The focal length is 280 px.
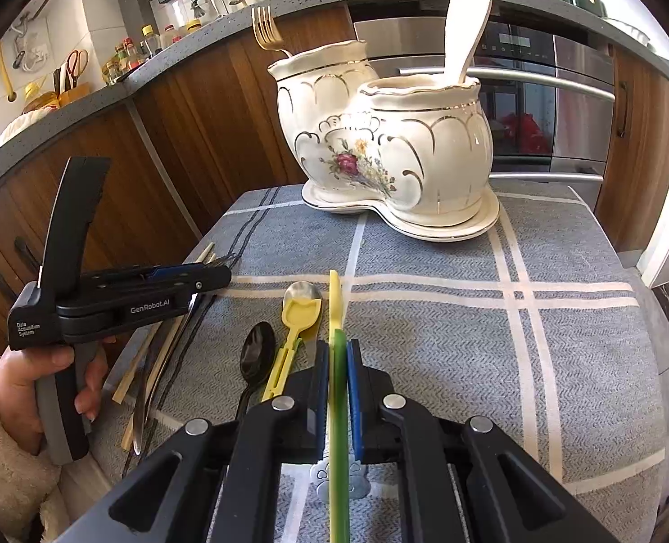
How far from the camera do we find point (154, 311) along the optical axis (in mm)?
131

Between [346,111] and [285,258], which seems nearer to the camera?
[346,111]

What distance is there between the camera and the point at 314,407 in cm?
7.7

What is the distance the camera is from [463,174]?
147 mm

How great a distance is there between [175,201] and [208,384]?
21.86 inches

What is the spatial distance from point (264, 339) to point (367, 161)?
0.442 ft

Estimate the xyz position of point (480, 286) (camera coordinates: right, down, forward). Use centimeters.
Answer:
(9.6, 0.9, 16.5)

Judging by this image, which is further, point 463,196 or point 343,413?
point 463,196

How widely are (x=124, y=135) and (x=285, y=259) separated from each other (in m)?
0.503

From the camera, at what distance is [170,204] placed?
0.547m

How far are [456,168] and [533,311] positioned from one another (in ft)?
0.331

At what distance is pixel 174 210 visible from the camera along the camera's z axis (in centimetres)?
56.0

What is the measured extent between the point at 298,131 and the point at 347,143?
0.042m

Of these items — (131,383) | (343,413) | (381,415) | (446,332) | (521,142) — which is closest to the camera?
(381,415)

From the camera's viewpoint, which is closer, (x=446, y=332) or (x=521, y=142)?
(x=446, y=332)

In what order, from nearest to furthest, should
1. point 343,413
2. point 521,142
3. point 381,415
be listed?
point 381,415
point 343,413
point 521,142

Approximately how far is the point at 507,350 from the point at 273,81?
509 mm

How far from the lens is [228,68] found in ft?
1.226

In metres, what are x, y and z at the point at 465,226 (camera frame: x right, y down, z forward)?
(0.092, -0.032, 0.177)

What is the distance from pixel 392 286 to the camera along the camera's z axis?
0.597ft

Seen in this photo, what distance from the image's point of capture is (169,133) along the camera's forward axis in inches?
18.05

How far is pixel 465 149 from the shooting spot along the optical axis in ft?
0.450

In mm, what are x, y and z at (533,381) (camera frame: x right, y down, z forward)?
(106, 57, 110)
